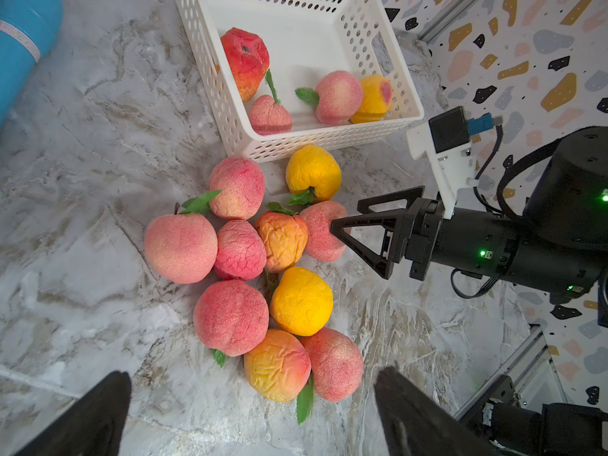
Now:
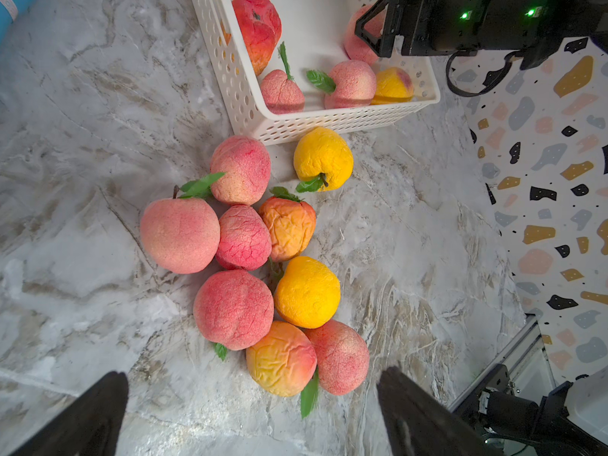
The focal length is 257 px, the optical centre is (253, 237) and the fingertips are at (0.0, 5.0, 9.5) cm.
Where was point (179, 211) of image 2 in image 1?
[179, 226]
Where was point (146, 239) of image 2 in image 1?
[150, 252]
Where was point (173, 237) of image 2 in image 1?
[173, 250]
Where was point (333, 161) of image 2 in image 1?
[320, 175]
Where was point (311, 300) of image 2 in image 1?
[304, 308]
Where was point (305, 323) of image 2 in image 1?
[299, 331]
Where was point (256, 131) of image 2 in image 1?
[245, 150]
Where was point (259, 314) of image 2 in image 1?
[254, 321]
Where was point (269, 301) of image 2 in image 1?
[264, 308]
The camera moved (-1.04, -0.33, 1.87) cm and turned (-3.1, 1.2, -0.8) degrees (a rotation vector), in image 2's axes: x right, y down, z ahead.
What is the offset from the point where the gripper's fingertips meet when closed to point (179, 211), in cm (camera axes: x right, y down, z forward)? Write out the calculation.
In image 1: (179, 226)
Lens distortion: small
With the camera's turn undone = (179, 226) rotated by (3.1, -1.2, 0.8) degrees = (173, 211)
Parallax in x = 173 - 179 = -6 px, too small to triangulate
Estimated depth ≈ 20.8 cm
Right of the camera ≈ -6.0 cm
Down from the camera ≈ -1.9 cm
Offset = (right, down, depth) - fingertips = (-6.0, -1.9, 20.8) - (0.0, 5.0, 9.5) = (-6.0, -6.9, 11.3) cm
Between the fingers? no
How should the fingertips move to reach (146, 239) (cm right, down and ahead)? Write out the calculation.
In image 1: (150, 252)
Lens distortion: small
With the camera's turn undone = (150, 252) rotated by (3.1, -1.2, 0.8) degrees = (144, 237)
Parallax in x = 144 - 146 = -2 px, too small to triangulate
Estimated depth ≈ 21.4 cm
Right of the camera = (x - centre x) × depth / focal length = (146 - 253) × 21.4 / 257 = -8.9 cm
Down from the camera = (y - centre y) × depth / focal length = (239 - 237) × 21.4 / 257 = 0.2 cm
Offset = (right, down, depth) - fingertips = (-8.9, 0.2, 21.4) - (0.0, 5.0, 9.5) = (-8.9, -4.8, 11.9) cm
Between the fingers? no
